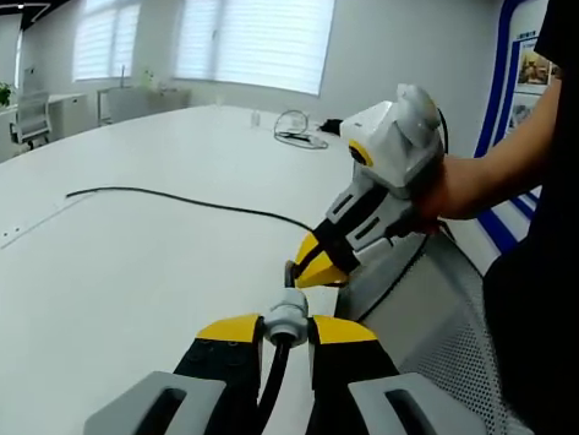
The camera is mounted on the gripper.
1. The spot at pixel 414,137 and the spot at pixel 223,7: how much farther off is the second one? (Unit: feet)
6.1 feet
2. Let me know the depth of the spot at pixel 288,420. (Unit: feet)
0.7 feet
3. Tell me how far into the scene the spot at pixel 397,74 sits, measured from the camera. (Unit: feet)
6.2 feet
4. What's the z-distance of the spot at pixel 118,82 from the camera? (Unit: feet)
8.9 feet
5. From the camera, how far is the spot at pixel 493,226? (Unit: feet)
4.7 feet
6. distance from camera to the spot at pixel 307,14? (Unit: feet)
6.2 feet
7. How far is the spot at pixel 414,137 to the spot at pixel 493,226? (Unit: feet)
6.2 feet
